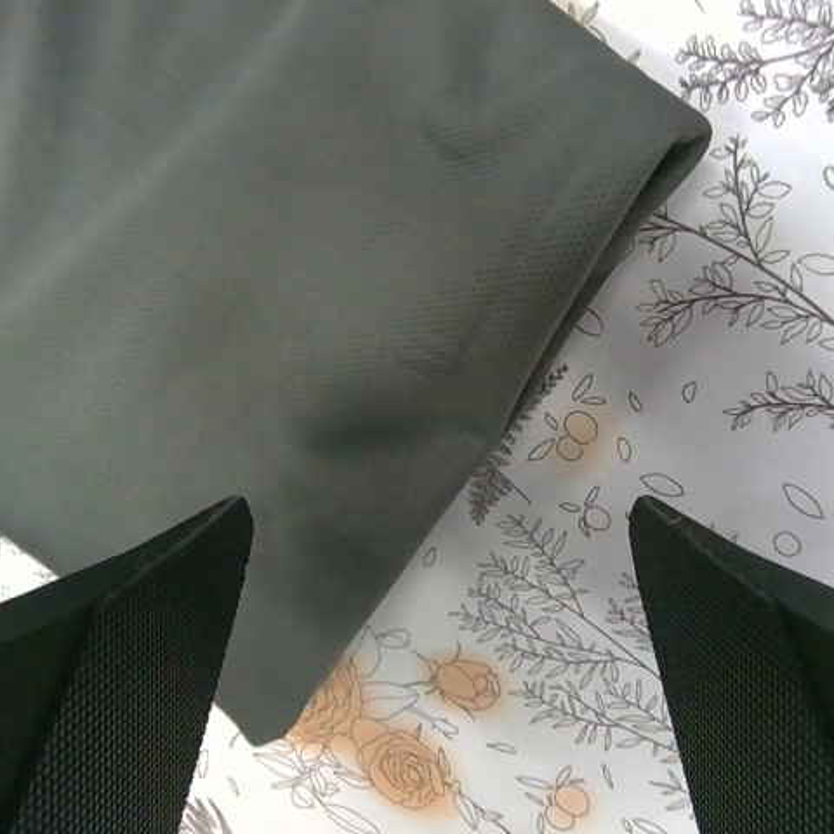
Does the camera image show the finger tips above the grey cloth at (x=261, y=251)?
No
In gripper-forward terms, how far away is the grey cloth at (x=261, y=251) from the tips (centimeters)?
5.4 centimeters
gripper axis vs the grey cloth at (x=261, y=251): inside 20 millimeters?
No
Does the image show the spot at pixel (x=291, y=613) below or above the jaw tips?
Below
